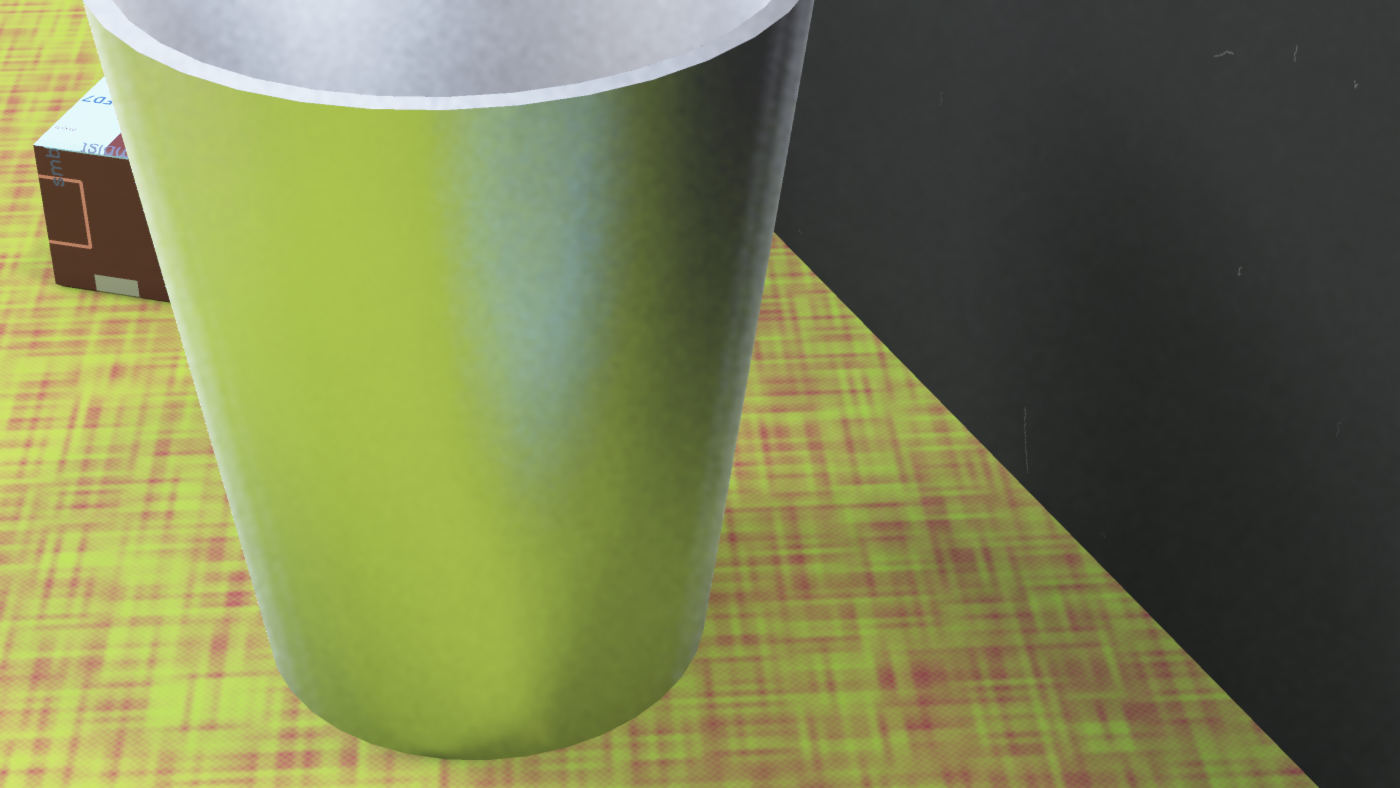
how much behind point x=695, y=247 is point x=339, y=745 approximately 4.3cm
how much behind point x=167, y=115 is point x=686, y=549 approximately 4.9cm
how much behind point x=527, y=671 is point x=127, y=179 approximately 9.3cm
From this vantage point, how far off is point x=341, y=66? approximately 33.9cm
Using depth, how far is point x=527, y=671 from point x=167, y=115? approximately 8.8cm
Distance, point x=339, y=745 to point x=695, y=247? approximately 9.1cm
